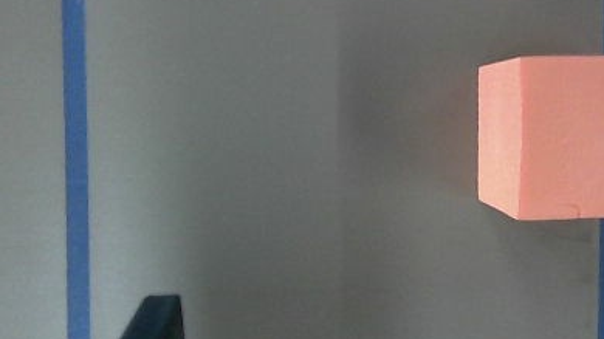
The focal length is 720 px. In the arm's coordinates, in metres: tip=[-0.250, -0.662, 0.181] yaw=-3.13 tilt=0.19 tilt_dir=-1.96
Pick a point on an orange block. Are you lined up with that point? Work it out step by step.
Orange block: at (576, 129)
Where the gripper would land: (355, 208)
Offset right in the picture ≈ 0.079 m
Offset up in the picture ≈ 0.036 m
Picture right, in the arm's axes = (cos(yaw), sin(yaw)) = (cos(-3.13), sin(-3.13)) = (-1.000, -0.012)
Picture up, in the arm's axes = (-sin(yaw), cos(yaw)) = (0.012, -1.000)
Move = offset right × picture right + offset up × picture up = 0.079 × (-1.000, -0.012) + 0.036 × (0.012, -1.000) = (-0.079, -0.037) m
Goal = tip + move = (-0.250, -0.662) + (-0.079, -0.037) = (-0.329, -0.699) m
Distance to move = √((-0.079)² + (-0.037)²) = 0.087 m
Lined up (within 0.02 m)? 0.087 ≥ 0.02, so no
